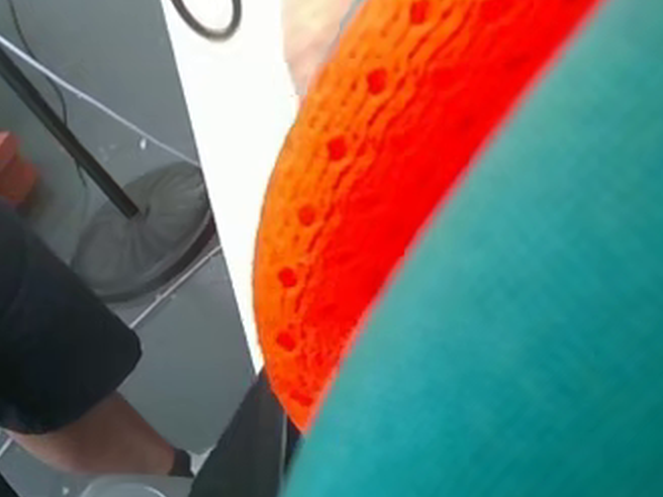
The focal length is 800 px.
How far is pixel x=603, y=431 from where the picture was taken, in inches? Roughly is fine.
2

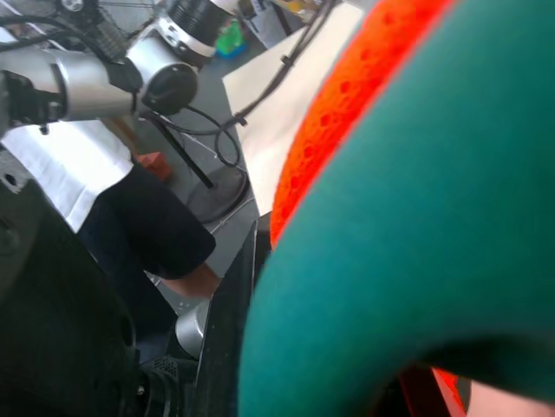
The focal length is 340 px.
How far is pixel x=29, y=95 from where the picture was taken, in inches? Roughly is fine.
11

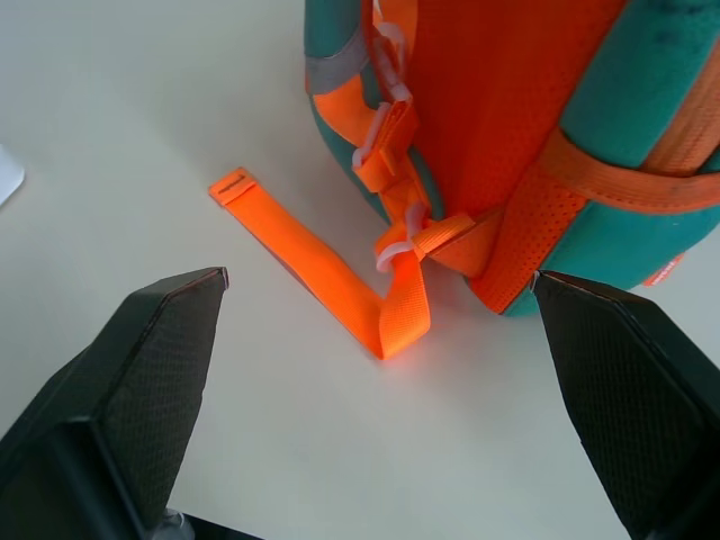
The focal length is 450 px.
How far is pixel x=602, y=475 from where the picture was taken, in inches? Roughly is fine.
3

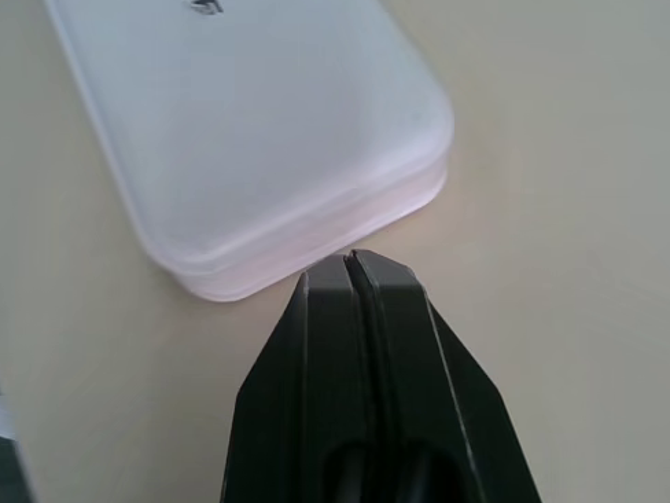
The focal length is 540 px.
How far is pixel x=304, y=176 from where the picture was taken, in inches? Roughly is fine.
4

